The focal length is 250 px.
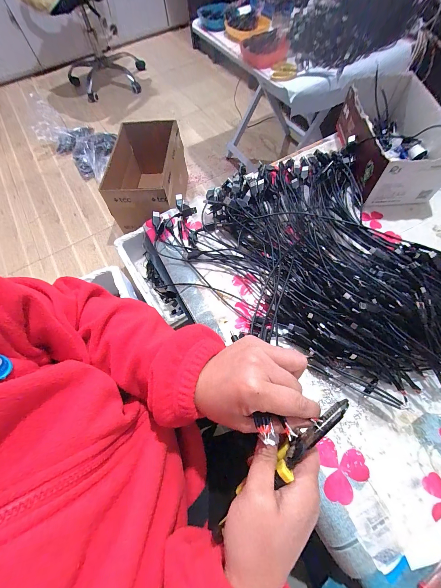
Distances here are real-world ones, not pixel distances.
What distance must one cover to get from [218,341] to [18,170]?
5.657 feet

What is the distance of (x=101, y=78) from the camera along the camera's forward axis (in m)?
1.592

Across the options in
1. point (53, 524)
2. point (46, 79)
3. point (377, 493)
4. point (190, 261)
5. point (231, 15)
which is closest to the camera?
point (53, 524)

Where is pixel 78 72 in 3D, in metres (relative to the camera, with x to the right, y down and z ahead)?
(-0.956, -1.495, 1.666)

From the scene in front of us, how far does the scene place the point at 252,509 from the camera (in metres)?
0.182

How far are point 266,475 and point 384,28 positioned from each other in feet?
3.577

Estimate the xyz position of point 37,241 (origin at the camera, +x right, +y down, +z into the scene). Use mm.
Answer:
(-928, -263, 1247)

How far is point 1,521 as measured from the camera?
145 mm

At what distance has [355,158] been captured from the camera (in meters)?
0.472

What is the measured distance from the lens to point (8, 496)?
0.151 m

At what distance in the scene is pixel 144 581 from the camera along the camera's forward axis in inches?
7.20

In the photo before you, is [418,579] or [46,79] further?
[46,79]

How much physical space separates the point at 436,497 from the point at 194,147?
5.304 ft

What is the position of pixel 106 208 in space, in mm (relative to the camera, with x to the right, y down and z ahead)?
(-544, -407, 1174)

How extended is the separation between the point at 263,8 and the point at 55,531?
4.420 feet

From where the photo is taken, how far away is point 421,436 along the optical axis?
1.007 ft

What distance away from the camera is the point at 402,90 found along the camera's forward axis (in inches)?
19.98

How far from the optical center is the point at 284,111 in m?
1.289

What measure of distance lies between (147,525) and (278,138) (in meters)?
1.600

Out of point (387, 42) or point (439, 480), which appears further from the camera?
point (387, 42)

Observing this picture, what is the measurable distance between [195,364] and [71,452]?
0.384 ft

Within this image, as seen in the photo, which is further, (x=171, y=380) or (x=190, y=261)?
(x=190, y=261)

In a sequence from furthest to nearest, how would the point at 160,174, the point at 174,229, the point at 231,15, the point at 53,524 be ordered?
the point at 160,174 → the point at 231,15 → the point at 174,229 → the point at 53,524
